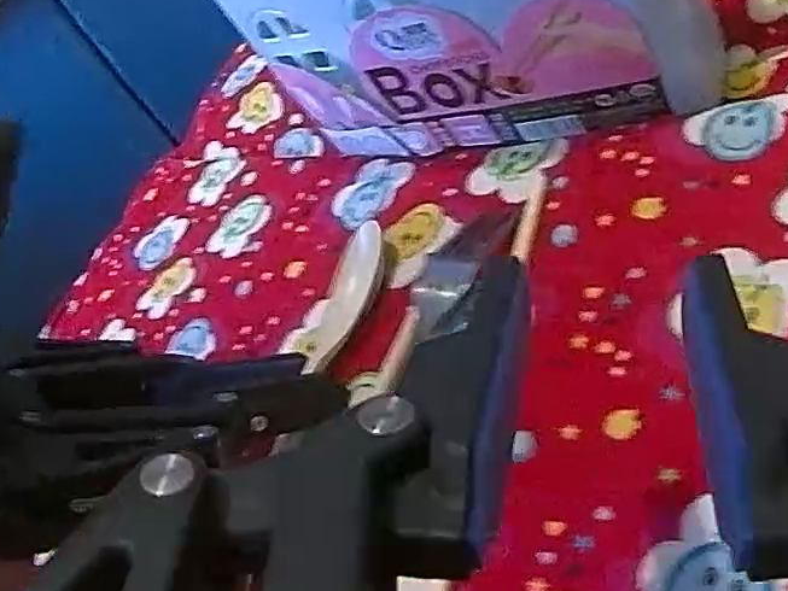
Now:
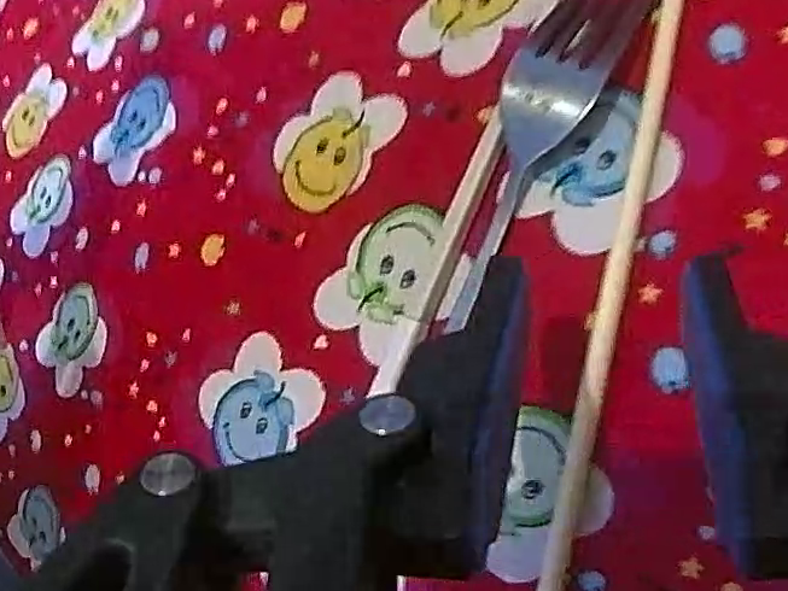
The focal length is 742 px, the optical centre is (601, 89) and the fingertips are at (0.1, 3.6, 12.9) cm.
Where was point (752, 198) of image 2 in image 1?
[576, 327]
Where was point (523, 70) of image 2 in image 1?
[430, 275]
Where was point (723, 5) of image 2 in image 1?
[563, 212]
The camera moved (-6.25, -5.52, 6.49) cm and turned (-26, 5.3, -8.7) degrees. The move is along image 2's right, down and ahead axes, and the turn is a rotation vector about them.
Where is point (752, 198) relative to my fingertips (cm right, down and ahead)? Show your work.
In image 1: (576, 327)
Lens distortion: small
Without the rotation = (576, 327) rotated by (26, -5.3, 8.7) degrees = (499, -28)
Disparity in x = 499 - 752 = -253 px
Pixels from centre = 499 - 601 = -102 px
Depth = (focal length * move right - pixels from centre * move ahead) / disparity = (742 * (-6.25) - (-102) * 6.49) / (-253) = (-4637.5 - (-661.98)) / (-253) = -3975.52 / (-253) = 15.7 cm
Right of the camera = (x - centre x) * depth / focal length = (752 - 601) * 15.7 / 742 = 3.2 cm
Down from the camera = (y - centre y) * depth / focal length = (198 - 89) * 15.7 / 742 = 2.3 cm
From the fingertips = (right, down, depth) - fingertips = (3.2, 2.3, 15.7) - (0.1, 3.6, 12.9) = (3.1, -1.3, 2.8) cm
Between the fingers? no
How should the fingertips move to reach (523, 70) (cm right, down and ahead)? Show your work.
In image 1: (430, 275)
Lens distortion: small
Without the rotation = (430, 275) rotated by (26, -5.3, 8.7) degrees = (354, -101)
Disparity in y = -101 - 70 = -171 px
Pixels from centre = -101 - 89 = -190 px
Depth = (focal length * move down - pixels from centre * move ahead) / disparity = (742 * (-5.52) - (-190) * 6.49) / (-171) = (-4095.84 - (-1233.1)) / (-171) = -2862.74 / (-171) = 16.7 cm
Right of the camera = (x - centre x) * depth / focal length = (523 - 601) * 16.7 / 742 = -1.8 cm
Down from the camera = (y - centre y) * depth / focal length = (70 - 89) * 16.7 / 742 = -0.4 cm
From the fingertips = (right, down, depth) - fingertips = (-1.8, -0.4, 16.7) - (0.1, 3.6, 12.9) = (-1.9, -4.0, 3.8) cm
Between the fingers? no
